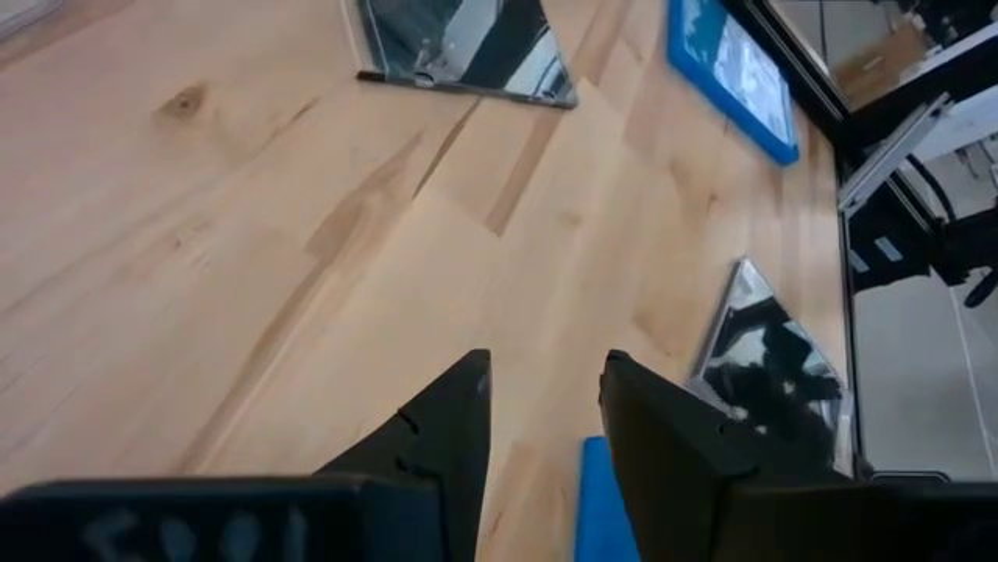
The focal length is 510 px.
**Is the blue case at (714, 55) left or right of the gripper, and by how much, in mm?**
right by 179 millimetres

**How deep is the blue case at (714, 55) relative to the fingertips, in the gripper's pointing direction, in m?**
about 0.399 metres

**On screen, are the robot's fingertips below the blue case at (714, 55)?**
yes

